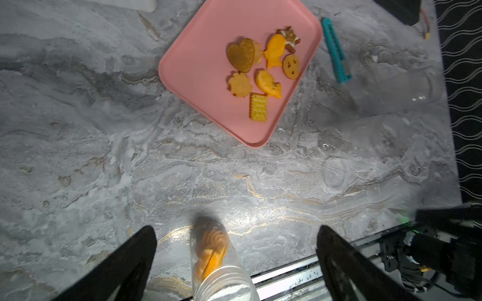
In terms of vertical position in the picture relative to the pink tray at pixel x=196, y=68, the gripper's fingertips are further down.
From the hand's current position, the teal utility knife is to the right.
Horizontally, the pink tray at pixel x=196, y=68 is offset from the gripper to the left.
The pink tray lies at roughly 0.291 m from the camera.
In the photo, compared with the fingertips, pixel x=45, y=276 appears lower.
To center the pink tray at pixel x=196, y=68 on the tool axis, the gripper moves 0.070 m to the left and 0.064 m up.
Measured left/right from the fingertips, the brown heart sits 0.005 m to the right.
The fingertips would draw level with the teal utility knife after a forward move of 0.354 m.
